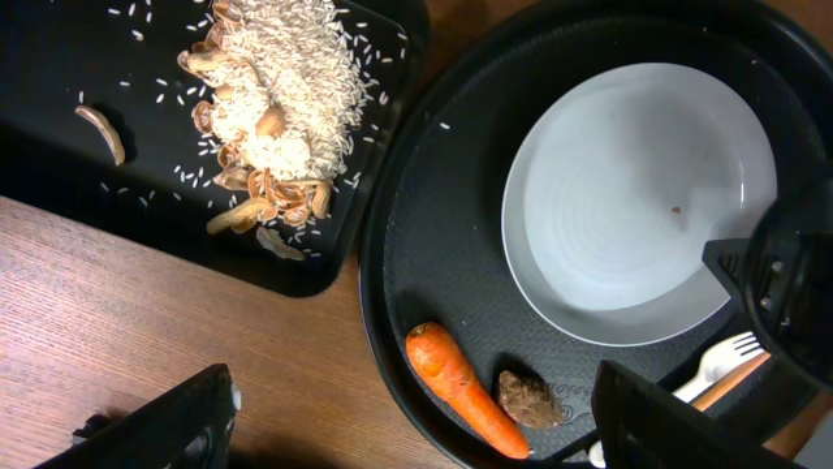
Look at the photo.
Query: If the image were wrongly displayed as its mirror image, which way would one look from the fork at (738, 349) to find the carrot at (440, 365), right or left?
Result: Right.
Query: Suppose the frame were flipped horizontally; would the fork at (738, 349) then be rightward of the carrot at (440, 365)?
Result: No.
